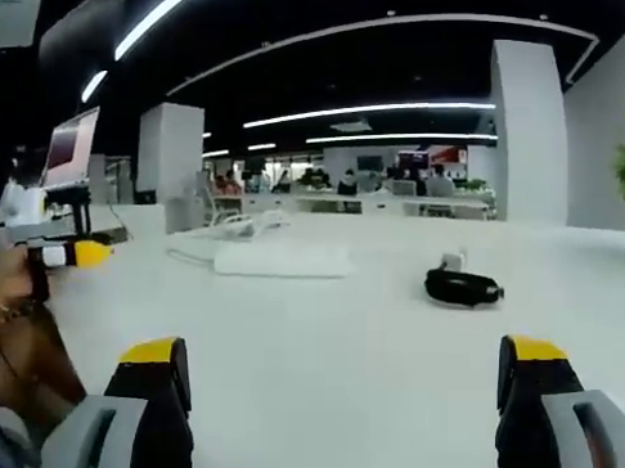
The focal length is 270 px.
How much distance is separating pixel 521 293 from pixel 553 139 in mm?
2988

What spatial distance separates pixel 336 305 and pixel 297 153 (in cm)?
519.0

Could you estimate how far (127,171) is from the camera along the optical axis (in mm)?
4410

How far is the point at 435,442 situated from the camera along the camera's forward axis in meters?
0.107

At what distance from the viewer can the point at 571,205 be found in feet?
7.195

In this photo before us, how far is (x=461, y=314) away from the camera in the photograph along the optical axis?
24.8 centimetres

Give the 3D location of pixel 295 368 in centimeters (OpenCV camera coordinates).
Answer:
(-1.6, 10.5, 19.3)

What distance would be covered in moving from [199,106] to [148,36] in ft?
7.298

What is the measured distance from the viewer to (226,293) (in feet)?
1.105

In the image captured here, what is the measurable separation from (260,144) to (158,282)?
524.1 centimetres

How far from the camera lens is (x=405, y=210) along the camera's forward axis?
2.502m

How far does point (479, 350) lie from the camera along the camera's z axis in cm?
18.2

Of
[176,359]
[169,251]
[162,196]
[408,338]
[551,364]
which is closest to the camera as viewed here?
[551,364]

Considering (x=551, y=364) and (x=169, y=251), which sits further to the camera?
(x=169, y=251)

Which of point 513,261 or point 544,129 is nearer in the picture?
point 513,261

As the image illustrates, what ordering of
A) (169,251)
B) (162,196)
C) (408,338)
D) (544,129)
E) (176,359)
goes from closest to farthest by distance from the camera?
(176,359), (408,338), (169,251), (544,129), (162,196)

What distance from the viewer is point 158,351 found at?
0.293ft

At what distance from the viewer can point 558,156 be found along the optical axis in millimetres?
1882

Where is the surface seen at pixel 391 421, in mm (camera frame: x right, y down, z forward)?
(44, 116, 132)

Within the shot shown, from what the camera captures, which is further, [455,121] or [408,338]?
[455,121]

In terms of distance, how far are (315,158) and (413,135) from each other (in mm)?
2005

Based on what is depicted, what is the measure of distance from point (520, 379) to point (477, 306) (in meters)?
0.234

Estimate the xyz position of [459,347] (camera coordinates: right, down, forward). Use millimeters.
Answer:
(123, 100, 192)
